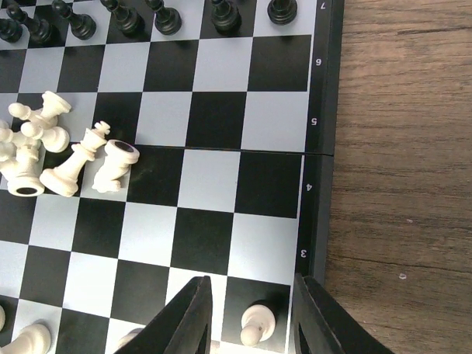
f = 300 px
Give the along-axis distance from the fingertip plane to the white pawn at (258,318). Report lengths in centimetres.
The fingertips would draw level with the white pawn at (258,318) after a forward move of 2.6 centimetres.
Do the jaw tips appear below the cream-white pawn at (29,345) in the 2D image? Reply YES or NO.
NO.
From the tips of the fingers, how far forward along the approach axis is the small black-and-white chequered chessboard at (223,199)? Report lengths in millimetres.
Along where the gripper points, the separation between its tips and the small black-and-white chequered chessboard at (223,199) is 67 millimetres.
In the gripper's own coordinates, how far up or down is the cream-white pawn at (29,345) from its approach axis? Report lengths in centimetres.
The TCP, moving up or down in the gripper's own frame to center on the cream-white pawn at (29,345), needs to go 7.4 centimetres down.
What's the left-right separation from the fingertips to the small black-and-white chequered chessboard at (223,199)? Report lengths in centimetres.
Relative to the jaws, the side-to-side position of the small black-and-white chequered chessboard at (223,199) is 1.5 centimetres left.
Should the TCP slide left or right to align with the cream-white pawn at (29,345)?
For alignment with the cream-white pawn at (29,345), the direction of travel is left.
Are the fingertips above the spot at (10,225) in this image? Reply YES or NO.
NO.
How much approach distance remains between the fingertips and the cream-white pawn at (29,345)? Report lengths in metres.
Ignoring sideways offset, the cream-white pawn at (29,345) is ahead of the fingertips along the approach axis by 0.036 metres.
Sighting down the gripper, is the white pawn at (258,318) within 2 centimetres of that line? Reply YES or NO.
NO
